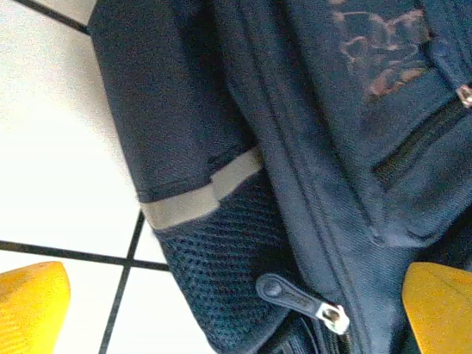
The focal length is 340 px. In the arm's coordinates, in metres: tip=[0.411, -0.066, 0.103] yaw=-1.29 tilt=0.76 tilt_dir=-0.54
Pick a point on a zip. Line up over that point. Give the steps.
Zip: at (278, 291)
Going straight down, the gripper lands at: (169, 248)
Error right in the image ~ 0.047 m
Error up in the image ~ -0.023 m
Image right, in the arm's axes = (cos(yaw), sin(yaw)) = (cos(-1.29), sin(-1.29)) = (0.277, -0.961)
Image up, in the arm's axes = (-sin(yaw), cos(yaw)) = (0.961, 0.277)
Move = error right * image right + error up * image up = 0.047 * (0.277, -0.961) + (-0.023) * (0.961, 0.277) = (-0.009, -0.052) m
New position = tip + move = (0.411, -0.066) + (-0.009, -0.052) = (0.402, -0.118) m
Distance to move = sqrt((-0.009)**2 + (-0.052)**2) = 0.053 m
Lined up already (within 0.02 m)? 0.053 >= 0.02, so no
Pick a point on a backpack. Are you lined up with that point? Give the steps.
Backpack: at (307, 96)
Going straight down, the gripper lands at: (169, 248)
Error right in the image ~ 0.045 m
Error up in the image ~ 0.058 m
Image right, in the arm's axes = (cos(yaw), sin(yaw)) = (cos(-1.29), sin(-1.29)) = (0.277, -0.961)
Image up, in the arm's axes = (-sin(yaw), cos(yaw)) = (0.961, 0.277)
Move = error right * image right + error up * image up = 0.045 * (0.277, -0.961) + 0.058 * (0.961, 0.277) = (0.068, -0.027) m
New position = tip + move = (0.411, -0.066) + (0.068, -0.027) = (0.479, -0.093) m
Distance to move = sqrt(0.068**2 + (-0.027)**2) = 0.073 m
Lined up (within 0.02 m)? 0.073 >= 0.02, so no
